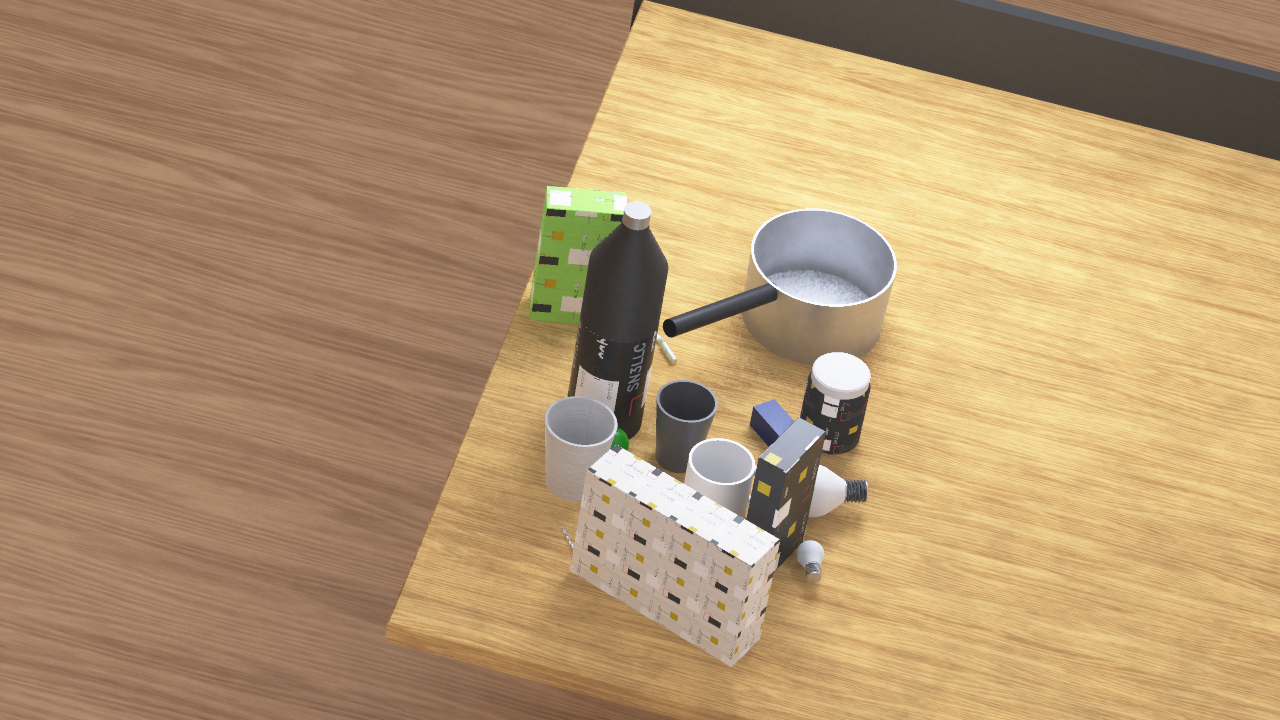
how far away is the cup located at (682, 421) from the camera in this shot
Reply in plain English. -> It's 5.14 m away.
What distance separates the bulb located at (811, 559) from the camera? Reply in plain English. -> 5.10 m.
how far apart the box located at (787, 485) and point (1013, 680)
Reply in plain English. -> About 0.33 m, straight-line.
the box located at (787, 485) further than 3 m from cam
Write 1 for yes and 0 for no. -> 1
Are the camera and point (1013, 680) separated by more than 2.8 m? Write 1 for yes and 0 for no. -> 1
